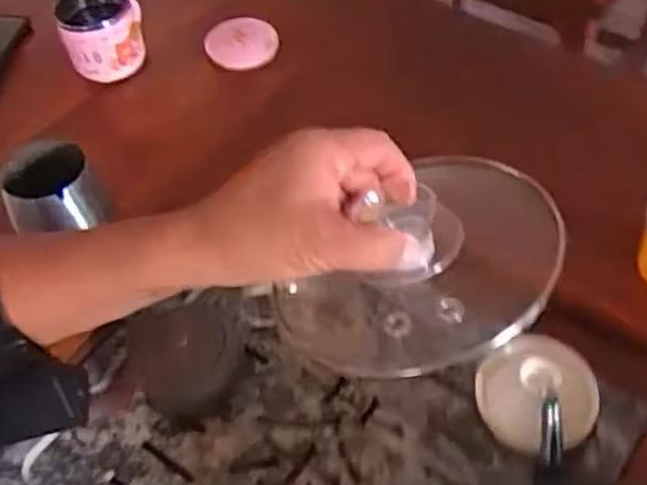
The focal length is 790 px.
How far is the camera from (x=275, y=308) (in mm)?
700

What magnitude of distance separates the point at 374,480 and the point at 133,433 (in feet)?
0.669

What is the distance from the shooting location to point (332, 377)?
0.682 metres

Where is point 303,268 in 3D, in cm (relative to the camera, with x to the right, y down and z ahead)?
(-0.9, 1.2, 36.9)

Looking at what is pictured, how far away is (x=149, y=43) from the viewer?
893 millimetres

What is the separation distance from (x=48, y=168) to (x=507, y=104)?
54.6cm

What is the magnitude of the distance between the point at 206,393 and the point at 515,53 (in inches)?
21.89

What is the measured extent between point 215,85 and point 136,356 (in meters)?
0.346

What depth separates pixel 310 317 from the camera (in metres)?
0.696

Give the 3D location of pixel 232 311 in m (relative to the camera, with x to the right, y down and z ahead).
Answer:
(-0.081, 0.061, 0.701)

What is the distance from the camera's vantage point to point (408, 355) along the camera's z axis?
0.677 meters

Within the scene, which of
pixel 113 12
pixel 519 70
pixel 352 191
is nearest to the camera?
pixel 352 191

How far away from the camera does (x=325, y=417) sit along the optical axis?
2.183 ft

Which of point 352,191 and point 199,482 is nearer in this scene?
point 352,191

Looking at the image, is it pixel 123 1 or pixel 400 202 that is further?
pixel 123 1

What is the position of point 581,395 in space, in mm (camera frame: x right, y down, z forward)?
(197, 117, 595)

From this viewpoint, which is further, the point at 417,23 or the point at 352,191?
the point at 417,23

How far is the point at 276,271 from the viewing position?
1.209 feet

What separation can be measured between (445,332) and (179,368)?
0.769 ft

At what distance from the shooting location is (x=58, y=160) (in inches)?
27.69

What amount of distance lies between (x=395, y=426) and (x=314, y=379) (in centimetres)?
8.3

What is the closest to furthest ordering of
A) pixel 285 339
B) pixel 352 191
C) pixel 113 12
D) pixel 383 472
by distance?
pixel 352 191 → pixel 383 472 → pixel 285 339 → pixel 113 12

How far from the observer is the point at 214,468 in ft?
2.076
